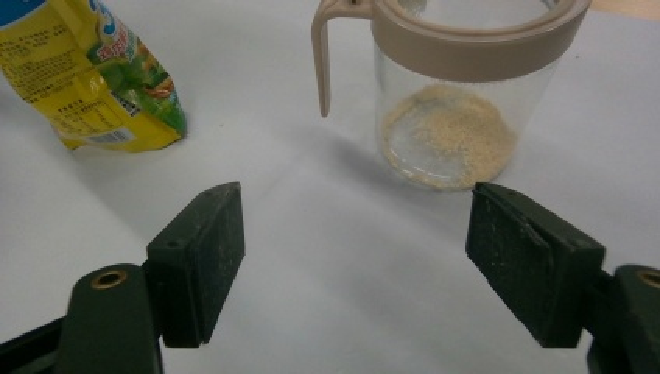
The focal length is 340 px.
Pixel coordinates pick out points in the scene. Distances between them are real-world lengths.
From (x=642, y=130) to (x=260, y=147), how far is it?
0.732 feet

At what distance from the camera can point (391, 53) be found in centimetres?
13.3

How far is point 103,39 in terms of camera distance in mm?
185

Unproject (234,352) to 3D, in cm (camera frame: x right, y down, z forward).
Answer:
(-4.4, 7.6, 15.5)

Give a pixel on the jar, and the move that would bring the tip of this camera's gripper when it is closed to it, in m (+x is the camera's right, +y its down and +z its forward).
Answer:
[458,94], offset (0.041, -0.042, 0.018)

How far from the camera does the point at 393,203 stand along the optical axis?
186mm

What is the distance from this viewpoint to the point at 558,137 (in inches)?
7.63

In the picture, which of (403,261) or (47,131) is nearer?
(403,261)

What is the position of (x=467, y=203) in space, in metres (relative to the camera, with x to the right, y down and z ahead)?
(0.074, 0.009, 0.180)

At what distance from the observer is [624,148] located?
18.3 centimetres

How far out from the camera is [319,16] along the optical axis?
14.7cm

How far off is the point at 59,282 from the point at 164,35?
238mm

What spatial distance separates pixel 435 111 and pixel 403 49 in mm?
30

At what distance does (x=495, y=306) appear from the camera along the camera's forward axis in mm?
150

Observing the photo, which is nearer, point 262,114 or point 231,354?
point 231,354

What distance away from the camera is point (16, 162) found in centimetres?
25.0

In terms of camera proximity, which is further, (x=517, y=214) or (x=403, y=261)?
(x=403, y=261)

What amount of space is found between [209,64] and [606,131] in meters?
0.28
